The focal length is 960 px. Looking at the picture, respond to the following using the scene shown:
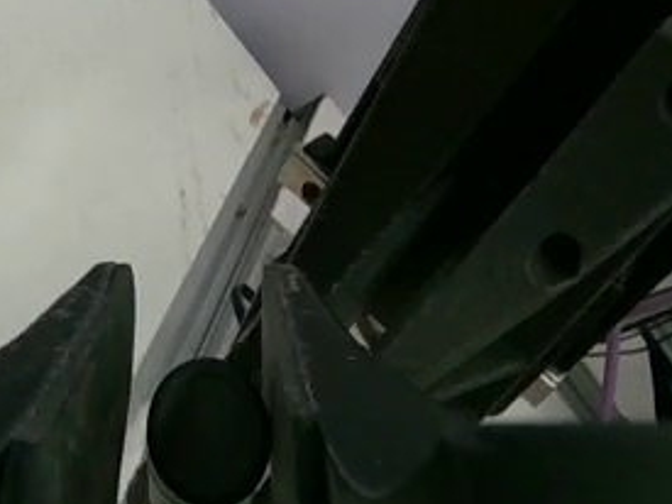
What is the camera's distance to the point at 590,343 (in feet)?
0.679

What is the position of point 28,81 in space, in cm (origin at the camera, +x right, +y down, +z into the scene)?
(-18.1, -9.9, 53.8)

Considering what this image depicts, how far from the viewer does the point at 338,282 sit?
0.170 meters

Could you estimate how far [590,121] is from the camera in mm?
157

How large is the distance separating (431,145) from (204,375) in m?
0.055

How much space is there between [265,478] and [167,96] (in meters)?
0.530

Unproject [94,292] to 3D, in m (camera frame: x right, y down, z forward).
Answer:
(-0.033, 0.005, 0.128)

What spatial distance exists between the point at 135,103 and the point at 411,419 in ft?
1.847

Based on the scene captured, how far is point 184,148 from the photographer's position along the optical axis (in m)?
0.648

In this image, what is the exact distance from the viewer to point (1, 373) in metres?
0.096

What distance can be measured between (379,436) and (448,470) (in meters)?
0.045

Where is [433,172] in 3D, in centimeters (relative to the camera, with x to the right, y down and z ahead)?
(1.6, -1.4, 16.6)

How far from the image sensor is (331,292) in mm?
170

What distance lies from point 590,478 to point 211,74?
709 mm

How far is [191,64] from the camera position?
2.306 ft

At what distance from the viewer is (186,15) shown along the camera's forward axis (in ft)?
2.378

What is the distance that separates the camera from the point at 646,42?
15.8cm
